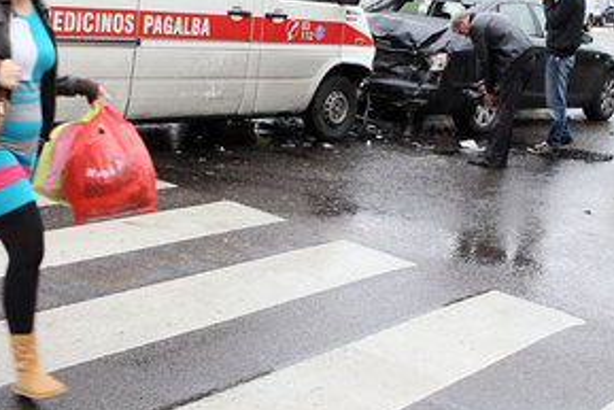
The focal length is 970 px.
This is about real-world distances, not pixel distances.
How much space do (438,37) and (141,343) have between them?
295 inches

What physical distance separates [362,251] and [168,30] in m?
2.89

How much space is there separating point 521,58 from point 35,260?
699 centimetres

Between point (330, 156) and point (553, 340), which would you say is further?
point (330, 156)

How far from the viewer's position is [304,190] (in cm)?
793

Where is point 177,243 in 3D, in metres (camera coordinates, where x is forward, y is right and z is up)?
(6.14, -0.83, -0.24)

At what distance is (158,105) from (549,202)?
3.44 metres

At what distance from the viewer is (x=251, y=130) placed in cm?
1053

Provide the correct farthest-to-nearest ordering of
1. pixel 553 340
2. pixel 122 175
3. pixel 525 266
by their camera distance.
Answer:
pixel 525 266 > pixel 553 340 > pixel 122 175

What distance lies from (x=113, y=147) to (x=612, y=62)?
11400 millimetres

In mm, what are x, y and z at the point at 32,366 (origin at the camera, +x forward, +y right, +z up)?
(3838, -1097, -645)

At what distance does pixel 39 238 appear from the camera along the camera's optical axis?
371 centimetres

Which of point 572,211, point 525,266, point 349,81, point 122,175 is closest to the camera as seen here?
point 122,175

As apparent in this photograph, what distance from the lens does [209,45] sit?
8.47 m

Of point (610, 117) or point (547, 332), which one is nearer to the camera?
point (547, 332)

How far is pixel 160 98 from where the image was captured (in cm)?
826

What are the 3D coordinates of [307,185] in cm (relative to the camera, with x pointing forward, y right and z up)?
(808, -1, 16)

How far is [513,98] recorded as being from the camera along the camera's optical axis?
9.70 metres

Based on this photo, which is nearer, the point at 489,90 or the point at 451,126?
the point at 489,90

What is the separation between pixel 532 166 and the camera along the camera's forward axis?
1004 centimetres

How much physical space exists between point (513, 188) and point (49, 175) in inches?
229

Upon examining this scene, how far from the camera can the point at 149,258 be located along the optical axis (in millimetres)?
5787

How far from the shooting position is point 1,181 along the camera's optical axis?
365cm
